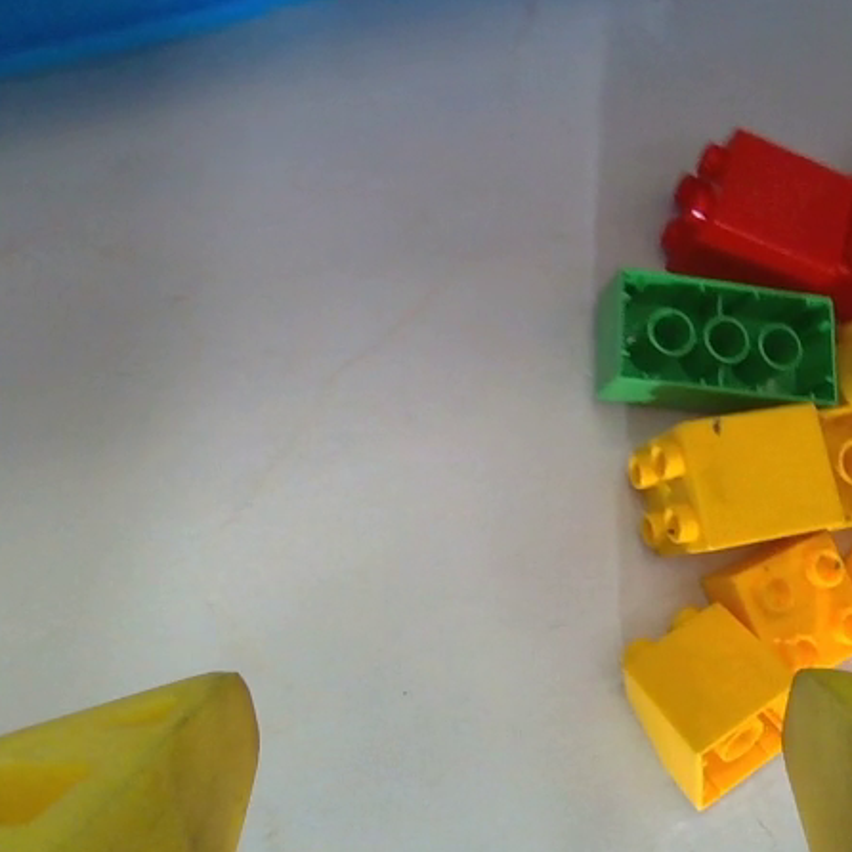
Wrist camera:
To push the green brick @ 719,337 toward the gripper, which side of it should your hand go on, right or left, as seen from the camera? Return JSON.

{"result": "right"}

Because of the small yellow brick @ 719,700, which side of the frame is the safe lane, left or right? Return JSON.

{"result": "left"}

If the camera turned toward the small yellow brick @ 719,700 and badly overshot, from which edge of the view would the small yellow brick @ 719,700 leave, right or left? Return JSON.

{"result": "left"}

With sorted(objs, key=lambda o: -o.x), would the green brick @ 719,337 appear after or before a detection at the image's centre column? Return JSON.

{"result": "before"}

